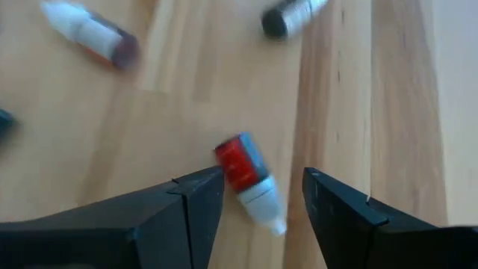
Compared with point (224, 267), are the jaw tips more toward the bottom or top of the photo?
The jaw tips are nearer the top of the photo than point (224, 267).

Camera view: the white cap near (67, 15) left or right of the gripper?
It's left for the white cap near (67, 15).

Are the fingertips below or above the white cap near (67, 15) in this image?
The fingertips appear below the white cap near (67, 15) in the image.

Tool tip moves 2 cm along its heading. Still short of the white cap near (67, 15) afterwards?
yep

